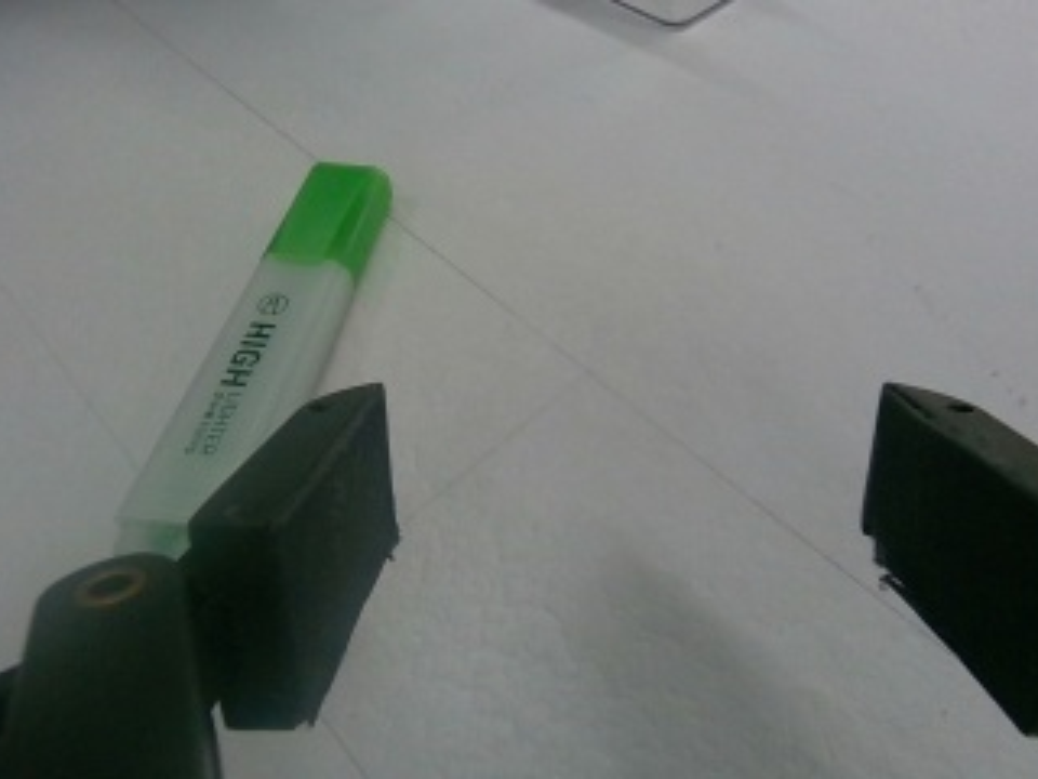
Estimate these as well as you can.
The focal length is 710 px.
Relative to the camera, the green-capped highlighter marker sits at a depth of 15.4 centimetres.
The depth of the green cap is 18.6 centimetres.
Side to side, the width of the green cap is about 2.3 centimetres.
